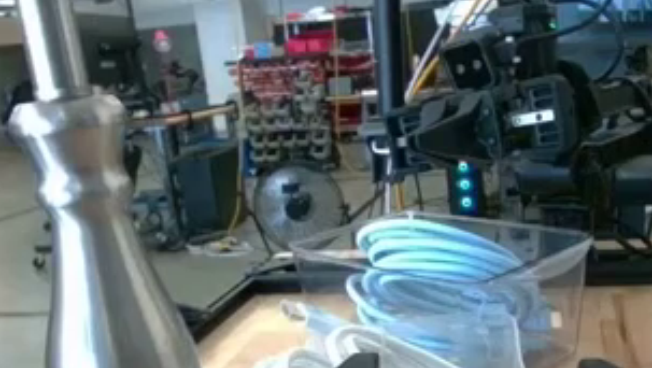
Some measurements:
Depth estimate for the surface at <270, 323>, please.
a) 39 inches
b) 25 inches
b
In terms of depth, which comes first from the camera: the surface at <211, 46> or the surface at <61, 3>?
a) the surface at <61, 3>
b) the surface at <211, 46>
a
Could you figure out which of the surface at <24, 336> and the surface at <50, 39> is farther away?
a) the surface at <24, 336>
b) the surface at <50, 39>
a
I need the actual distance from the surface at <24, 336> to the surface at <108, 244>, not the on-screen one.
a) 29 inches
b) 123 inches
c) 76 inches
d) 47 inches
b
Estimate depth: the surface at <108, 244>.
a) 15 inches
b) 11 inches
b
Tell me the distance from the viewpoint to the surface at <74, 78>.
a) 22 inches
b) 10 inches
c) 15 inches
b
